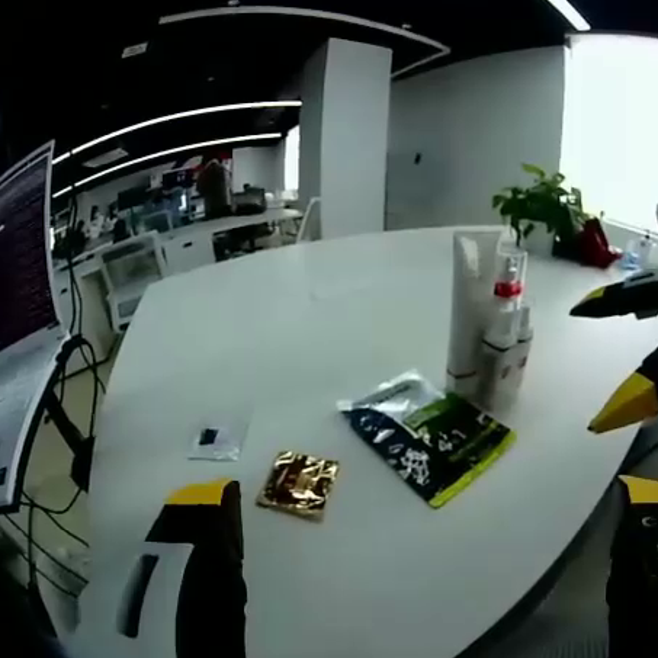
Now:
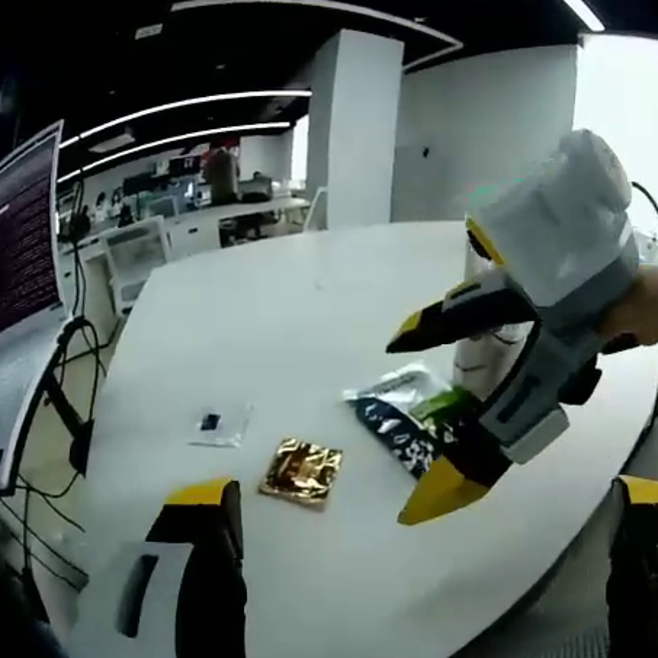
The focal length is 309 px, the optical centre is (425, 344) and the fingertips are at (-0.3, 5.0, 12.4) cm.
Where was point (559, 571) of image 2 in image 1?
[563, 573]
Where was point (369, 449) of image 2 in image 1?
[364, 459]
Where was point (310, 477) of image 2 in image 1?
[307, 488]
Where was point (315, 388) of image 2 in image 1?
[310, 400]
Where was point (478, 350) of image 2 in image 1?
[469, 357]
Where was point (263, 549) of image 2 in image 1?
[262, 559]
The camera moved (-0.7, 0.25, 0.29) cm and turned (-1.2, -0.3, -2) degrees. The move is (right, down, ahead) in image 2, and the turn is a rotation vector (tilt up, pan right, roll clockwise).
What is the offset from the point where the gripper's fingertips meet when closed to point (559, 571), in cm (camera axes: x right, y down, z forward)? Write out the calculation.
Same point in image 1: (563, 573)
Lens distortion: too large to triangulate
Estimated depth ~ 16.9 cm
Right of the camera ~ 10.2 cm
Down from the camera ~ 17.1 cm
Offset = (right, down, depth) - fingertips = (10.2, 17.1, 16.9) - (-0.3, 5.0, 12.4) = (10.5, 12.1, 4.5) cm
Would closing now pinch that exact spot? no
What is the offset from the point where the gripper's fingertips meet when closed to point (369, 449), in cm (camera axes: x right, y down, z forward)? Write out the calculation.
Same point in image 1: (364, 459)
Lens distortion: small
With the camera's turn undone = (364, 459) rotated by (1.2, 0.3, 2) degrees = (362, 449)
Shift in x = 362 - 369 = -7 px, too small to triangulate
Estimated depth ~ 26.8 cm
Right of the camera ~ -5.1 cm
Down from the camera ~ 9.6 cm
Offset = (right, down, depth) - fingertips = (-5.1, 9.6, 26.8) - (-0.3, 5.0, 12.4) = (-4.8, 4.6, 14.4) cm
Would closing now pinch that exact spot? no
